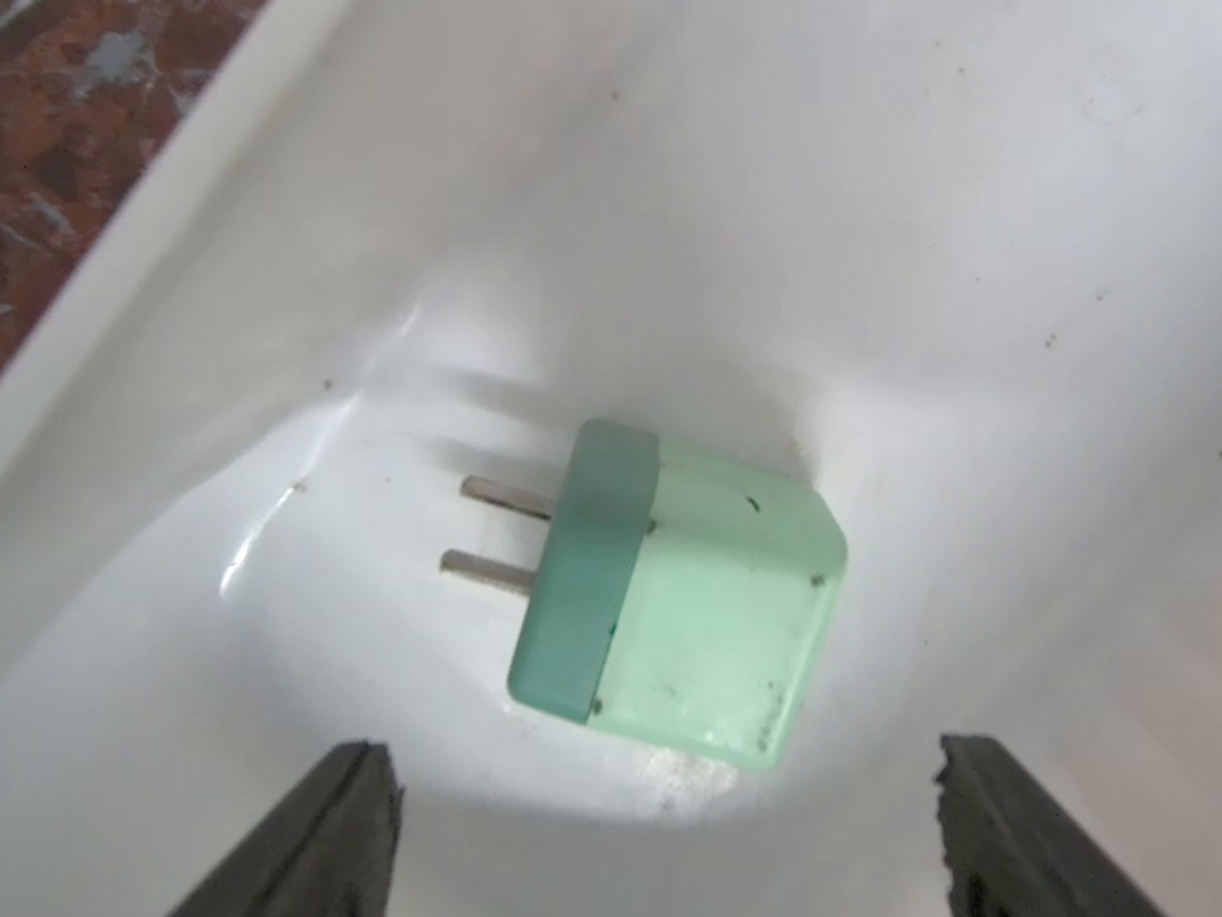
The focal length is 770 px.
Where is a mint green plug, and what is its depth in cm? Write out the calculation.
Location: (685, 590)
Endpoints: (542, 555), (821, 642)
Apparent size = sqrt((821 - 542)^2 + (642 - 555)^2) = 292 px
Physical size: about 4.4 cm
Depth = focal length * physical size / apparent size = 770 * 4.4 / 292 = 11.6 cm
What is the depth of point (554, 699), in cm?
11.8
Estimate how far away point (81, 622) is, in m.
0.111
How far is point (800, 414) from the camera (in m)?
0.139
